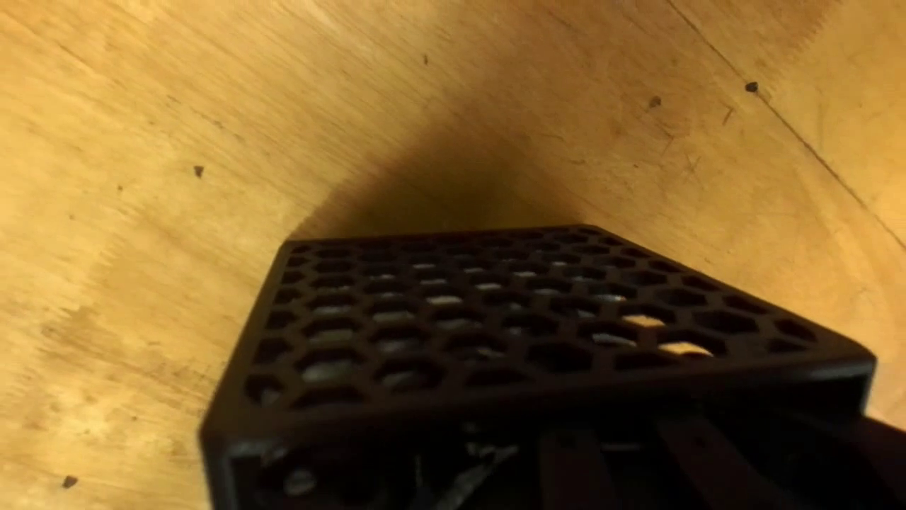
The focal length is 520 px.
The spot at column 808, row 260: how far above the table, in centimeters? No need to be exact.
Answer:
Roughly 0 centimeters
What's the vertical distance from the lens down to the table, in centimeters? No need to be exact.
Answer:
Roughly 21 centimeters
